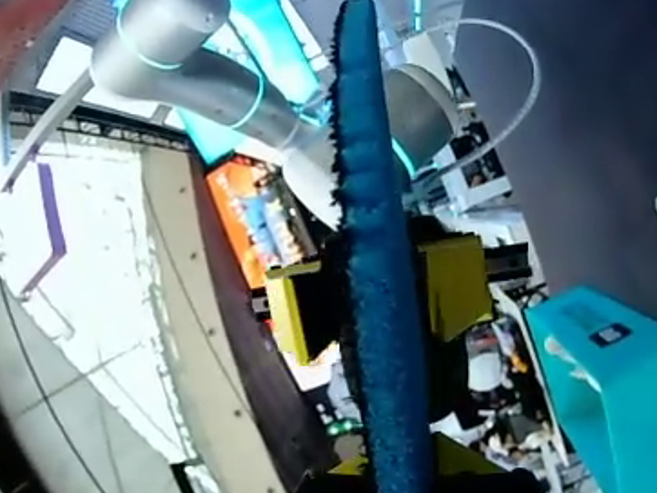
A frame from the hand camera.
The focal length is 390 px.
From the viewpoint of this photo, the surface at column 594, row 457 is 20.1 in away.
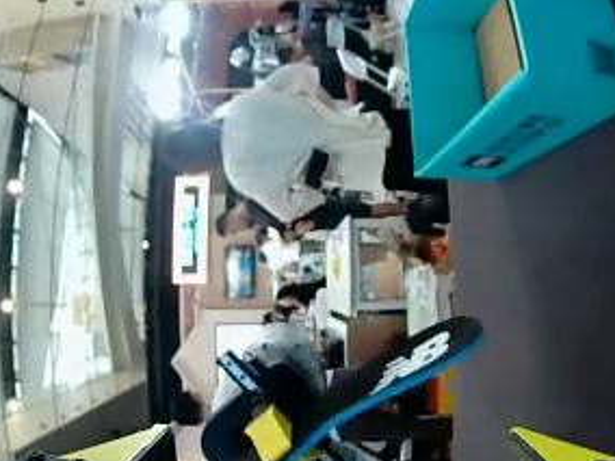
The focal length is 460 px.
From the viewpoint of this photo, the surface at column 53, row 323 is 226.5 in away.
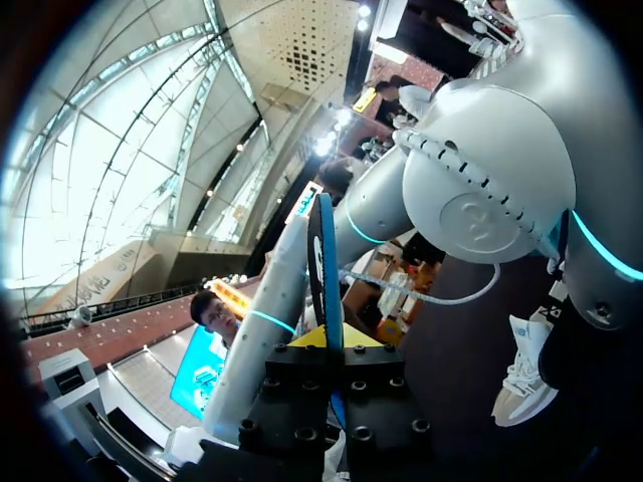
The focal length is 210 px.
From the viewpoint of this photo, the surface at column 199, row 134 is 147.2 in away.
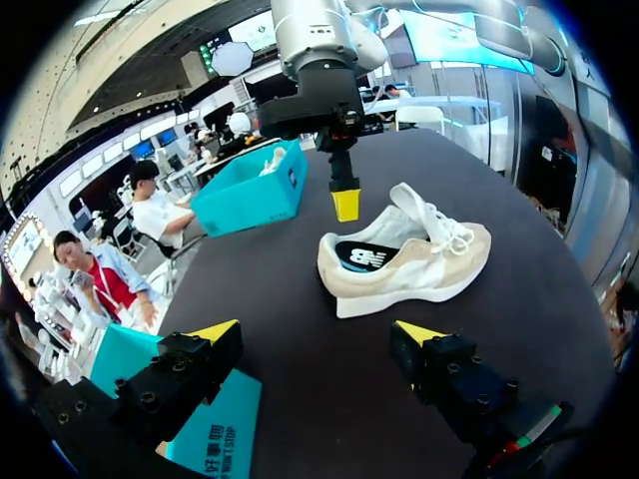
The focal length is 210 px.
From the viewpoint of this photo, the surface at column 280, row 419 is 8.1 in away.
